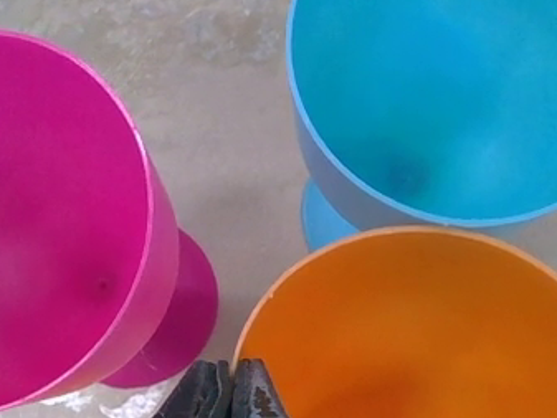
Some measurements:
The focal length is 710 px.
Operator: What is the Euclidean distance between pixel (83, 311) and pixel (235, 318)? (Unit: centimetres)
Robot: They're about 7.7 cm apart.
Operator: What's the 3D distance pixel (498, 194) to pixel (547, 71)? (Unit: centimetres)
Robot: ~4.0 cm
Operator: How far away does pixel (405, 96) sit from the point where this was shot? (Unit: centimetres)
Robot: Looks like 22.7 cm.
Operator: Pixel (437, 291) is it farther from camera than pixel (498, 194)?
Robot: no
